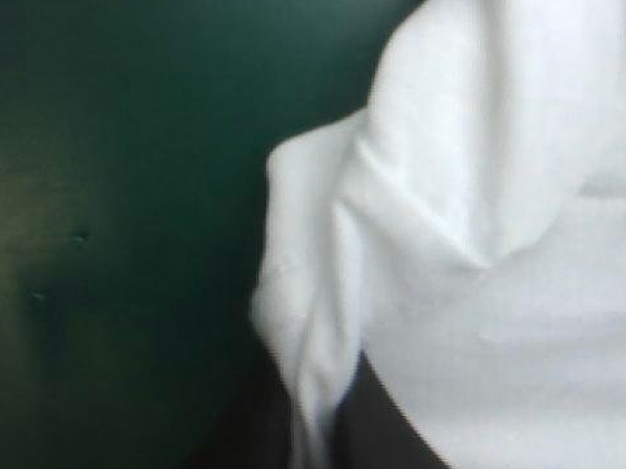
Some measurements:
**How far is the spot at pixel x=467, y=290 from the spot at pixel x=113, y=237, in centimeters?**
6.4 centimeters

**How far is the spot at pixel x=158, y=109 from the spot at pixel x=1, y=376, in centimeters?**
5.9 centimeters

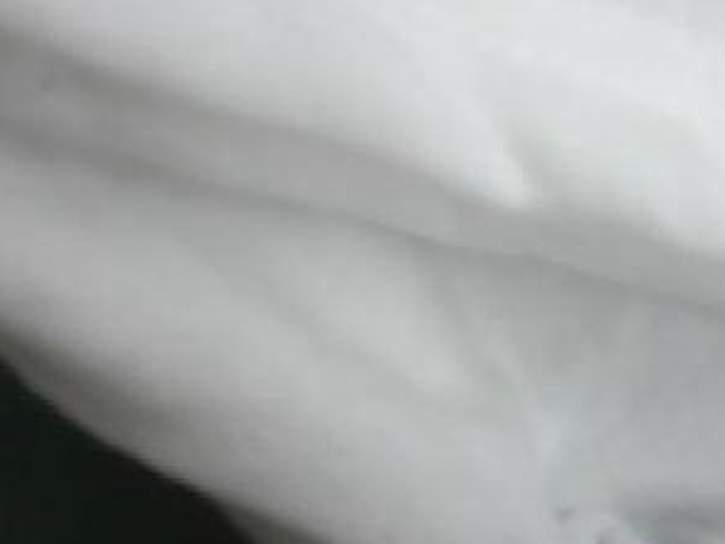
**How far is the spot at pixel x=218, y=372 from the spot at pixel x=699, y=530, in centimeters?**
5.0 centimeters

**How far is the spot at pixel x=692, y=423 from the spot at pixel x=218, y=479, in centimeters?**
4.7 centimeters

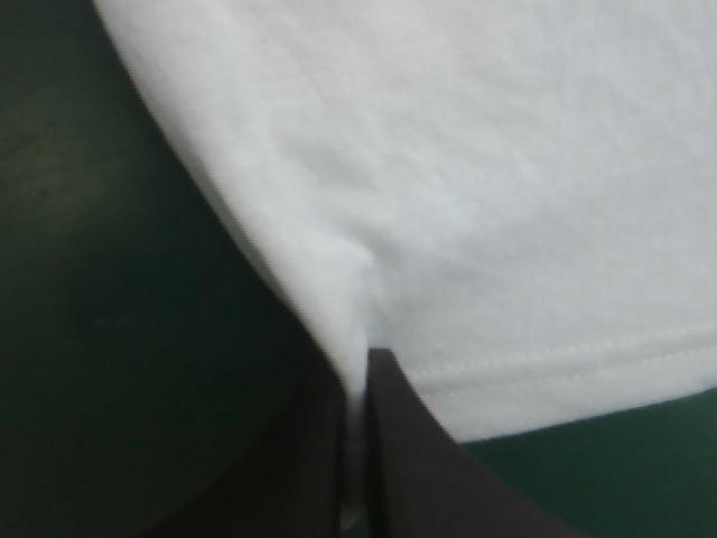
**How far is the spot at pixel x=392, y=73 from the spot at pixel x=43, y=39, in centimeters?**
5.5 centimeters

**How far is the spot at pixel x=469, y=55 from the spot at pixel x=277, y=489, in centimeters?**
7.5 centimeters

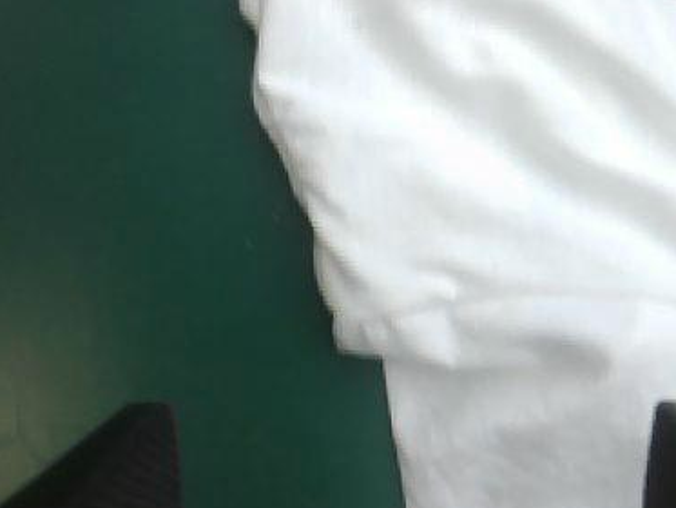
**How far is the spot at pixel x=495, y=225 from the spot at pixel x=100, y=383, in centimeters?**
14.0 centimeters

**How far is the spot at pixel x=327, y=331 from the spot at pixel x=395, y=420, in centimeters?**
3.7 centimeters

